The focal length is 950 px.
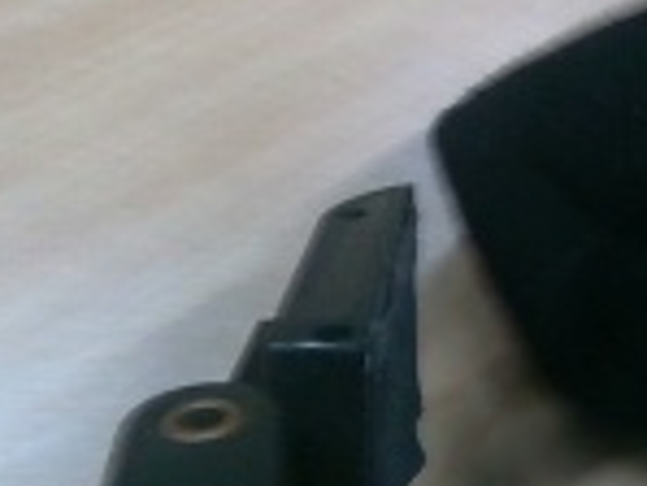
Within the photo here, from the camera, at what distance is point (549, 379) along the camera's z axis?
0.123 m

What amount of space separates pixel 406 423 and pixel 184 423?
0.025 m

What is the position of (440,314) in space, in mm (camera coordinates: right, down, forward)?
(17, 10, 130)

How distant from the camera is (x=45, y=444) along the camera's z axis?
128mm

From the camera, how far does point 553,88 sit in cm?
13.5

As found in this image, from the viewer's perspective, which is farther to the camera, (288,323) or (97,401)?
(97,401)

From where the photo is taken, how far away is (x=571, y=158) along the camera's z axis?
128 millimetres

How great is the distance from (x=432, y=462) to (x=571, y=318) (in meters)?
0.027

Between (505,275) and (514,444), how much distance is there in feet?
0.076

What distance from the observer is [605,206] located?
0.407 feet

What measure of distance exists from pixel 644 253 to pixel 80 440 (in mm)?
77

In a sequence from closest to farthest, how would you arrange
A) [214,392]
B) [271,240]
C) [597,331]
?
[214,392]
[597,331]
[271,240]

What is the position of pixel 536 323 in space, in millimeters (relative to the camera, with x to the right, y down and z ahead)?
(28, 10, 120)

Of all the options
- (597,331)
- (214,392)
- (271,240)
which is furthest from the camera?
(271,240)

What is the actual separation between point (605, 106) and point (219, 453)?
0.085 meters

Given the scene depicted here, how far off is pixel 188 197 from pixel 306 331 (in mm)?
70

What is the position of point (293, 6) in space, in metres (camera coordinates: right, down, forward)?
(-0.004, -0.039, 0.158)

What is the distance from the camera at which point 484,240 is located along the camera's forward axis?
12.6cm

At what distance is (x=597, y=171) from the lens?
12.6 centimetres

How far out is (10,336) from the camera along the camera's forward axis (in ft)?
0.442

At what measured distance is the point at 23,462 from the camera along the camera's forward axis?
0.417 ft

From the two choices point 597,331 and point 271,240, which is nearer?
point 597,331

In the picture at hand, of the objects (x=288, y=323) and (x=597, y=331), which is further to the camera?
(x=597, y=331)
